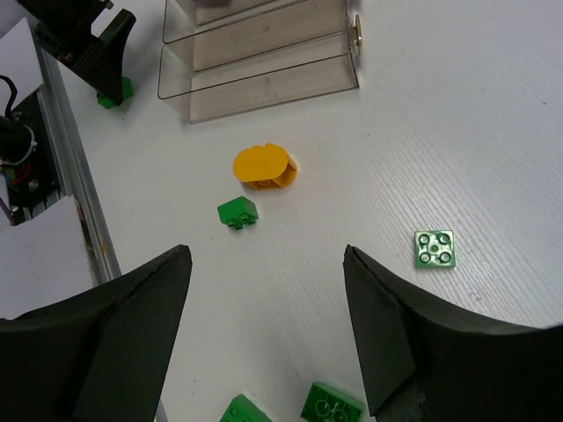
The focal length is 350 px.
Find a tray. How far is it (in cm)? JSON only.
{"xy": [255, 53], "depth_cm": 44.2}
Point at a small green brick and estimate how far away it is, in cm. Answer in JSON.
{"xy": [237, 212], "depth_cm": 36.1}
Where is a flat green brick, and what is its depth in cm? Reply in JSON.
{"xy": [435, 249], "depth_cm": 29.6}
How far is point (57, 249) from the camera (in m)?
0.48
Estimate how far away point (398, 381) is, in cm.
8.3
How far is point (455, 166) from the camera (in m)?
0.33
